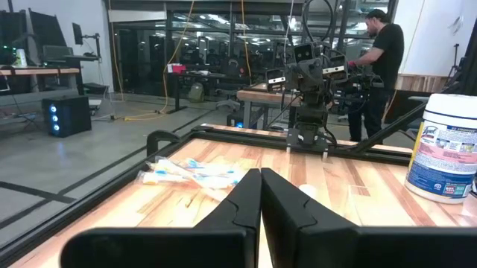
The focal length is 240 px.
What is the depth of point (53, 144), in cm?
286.3
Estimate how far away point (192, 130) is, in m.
0.816
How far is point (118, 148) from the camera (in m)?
2.873
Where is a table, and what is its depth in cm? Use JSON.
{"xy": [261, 96], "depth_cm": 199.9}
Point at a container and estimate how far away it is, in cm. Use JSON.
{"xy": [444, 149], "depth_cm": 47.1}
